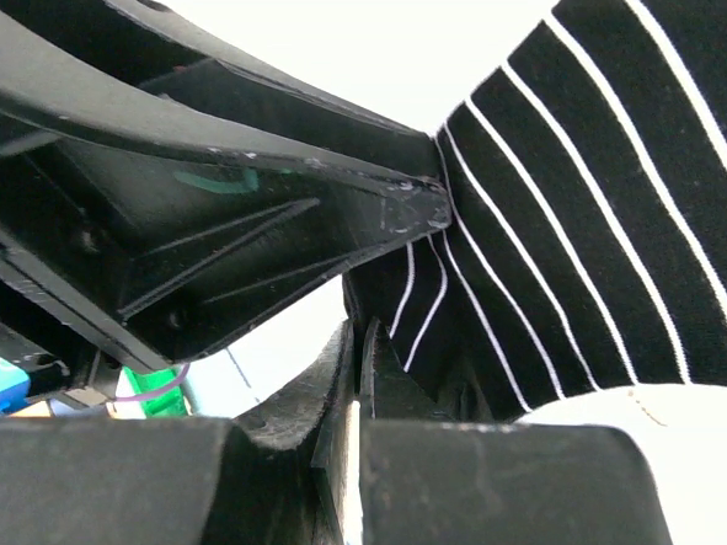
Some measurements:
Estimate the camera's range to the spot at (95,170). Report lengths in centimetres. 8.9 cm
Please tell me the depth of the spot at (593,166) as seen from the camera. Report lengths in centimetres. 9.4 cm
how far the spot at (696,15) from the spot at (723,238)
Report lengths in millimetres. 36 mm
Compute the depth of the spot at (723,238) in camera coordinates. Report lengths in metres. 0.079 m
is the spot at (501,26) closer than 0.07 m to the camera no
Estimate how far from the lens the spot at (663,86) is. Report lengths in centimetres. 7.9 cm
